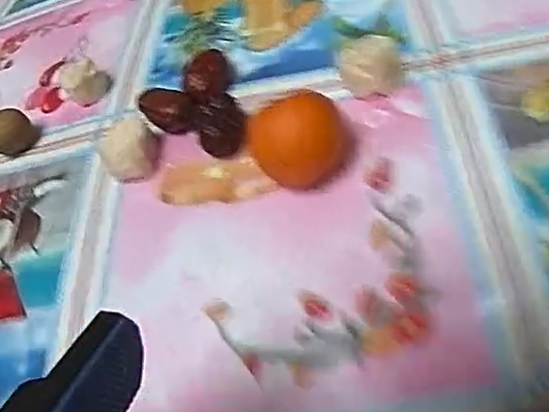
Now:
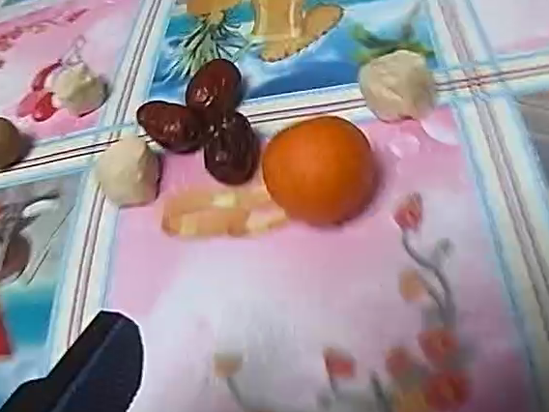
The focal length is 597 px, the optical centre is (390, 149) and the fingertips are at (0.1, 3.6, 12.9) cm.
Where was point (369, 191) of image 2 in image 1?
[343, 158]
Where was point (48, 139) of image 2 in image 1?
[56, 128]
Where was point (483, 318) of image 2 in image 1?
[445, 263]
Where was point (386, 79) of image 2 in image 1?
[358, 60]
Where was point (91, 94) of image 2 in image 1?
[95, 85]
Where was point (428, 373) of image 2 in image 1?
[396, 313]
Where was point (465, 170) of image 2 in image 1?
[430, 138]
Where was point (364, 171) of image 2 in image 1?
[339, 140]
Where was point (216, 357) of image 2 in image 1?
[207, 304]
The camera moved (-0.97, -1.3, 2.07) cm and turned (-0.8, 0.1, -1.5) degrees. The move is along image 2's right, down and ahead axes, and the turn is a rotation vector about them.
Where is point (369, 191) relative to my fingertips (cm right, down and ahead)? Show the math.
Same point in image 1: (343, 158)
Lens distortion: small
Without the rotation = (343, 158) rotated by (0.8, -0.1, 1.5) degrees = (342, 148)
Shift in y = 148 - 191 = -43 px
Pixels from centre = 148 - 149 = -1 px
Depth = (focal length * move down - pixels from centre * move ahead) / shift = (597 * (-1.3) - (-1) * 2.07) / (-43) = (-776.1 - (-2.07)) / (-43) = -774.03 / (-43) = 18.0 cm
Right of the camera = (x - centre x) * depth / focal length = (369 - 390) * 18.0 / 597 = -0.6 cm
Down from the camera = (y - centre y) * depth / focal length = (191 - 149) * 18.0 / 597 = 1.3 cm
From the fingertips = (right, down, depth) - fingertips = (-0.6, 1.3, 18.0) - (0.1, 3.6, 12.9) = (-0.7, -2.3, 5.1) cm
Between the fingers? no
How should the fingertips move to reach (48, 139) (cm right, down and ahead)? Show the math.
Same point in image 1: (56, 128)
Lens distortion: too large to triangulate
Depth: about 22.1 cm
Right of the camera: about -14.3 cm
Down from the camera: about -0.4 cm
From the fingertips = (right, down, depth) - fingertips = (-14.3, -0.4, 22.1) - (0.1, 3.6, 12.9) = (-14.4, -4.0, 9.2) cm
Between the fingers? no
